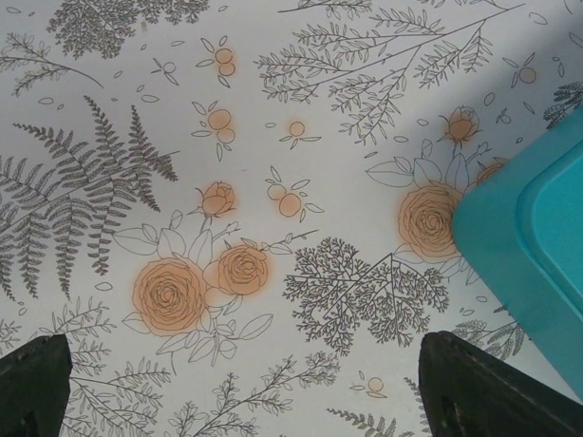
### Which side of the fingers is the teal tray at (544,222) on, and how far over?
My estimate is 12.1 cm right.

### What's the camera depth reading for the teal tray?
The camera is 16.2 cm from the teal tray.

